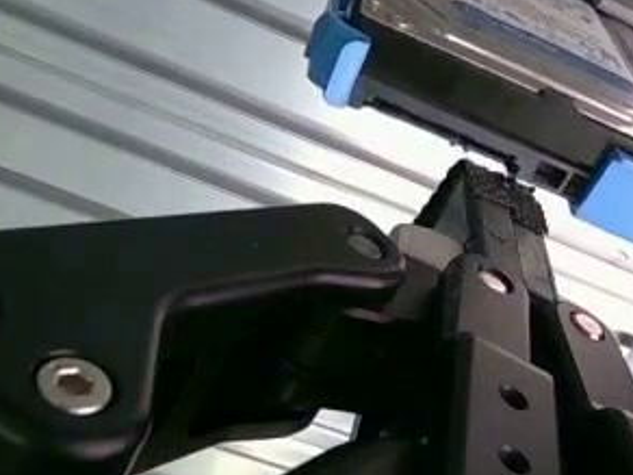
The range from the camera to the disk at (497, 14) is 233 millimeters.
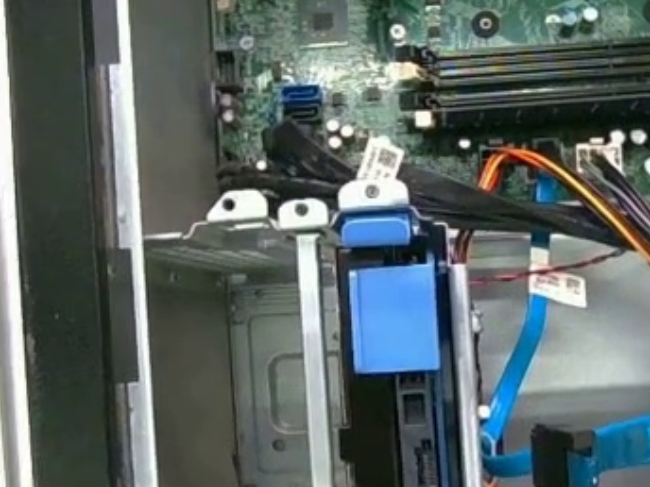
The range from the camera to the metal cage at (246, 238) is 218 millimeters.
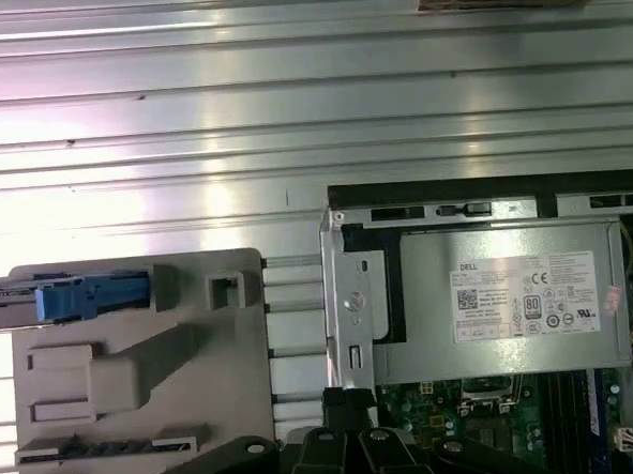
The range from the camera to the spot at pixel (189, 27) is 390 millimeters.
